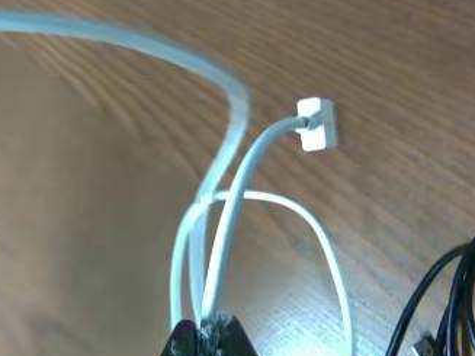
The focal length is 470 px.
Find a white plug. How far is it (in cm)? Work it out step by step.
Location: (317, 108)
Edges: (316, 98), (316, 150)
Span in the image = 150 - 98 = 52 px
Physical span: about 3.4 cm
Distance = focal length * physical span / span in the image = 470 * 3.4 / 52 = 30.7 cm
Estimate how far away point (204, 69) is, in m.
0.373
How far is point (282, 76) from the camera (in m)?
0.332
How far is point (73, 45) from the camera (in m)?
0.471
